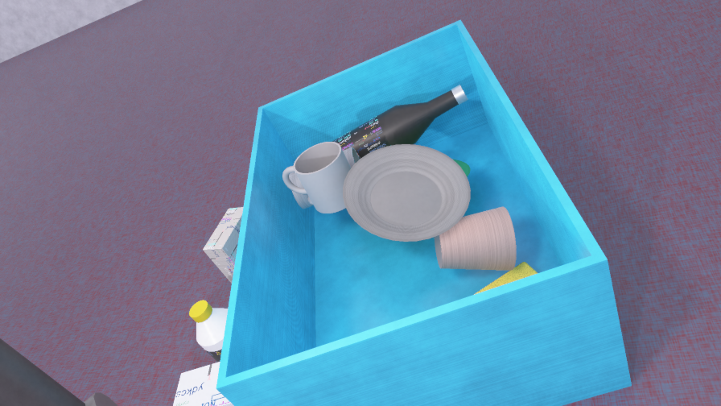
How far from the camera would you say the cup near (479, 242) is (cm)? Spell it out.
Answer:
Seventy-one centimetres.
Camera distance of the spot at (320, 100) (cm)? Spell it out.
Answer:
One hundred two centimetres.
Is it more than 100 centimetres from the camera to the plate near (406, 192)?
Answer:
No.
Guess how far the spot at (105, 279) is from the lens. Give it in cm. Spell it out.
Answer:
One hundred twenty-four centimetres.
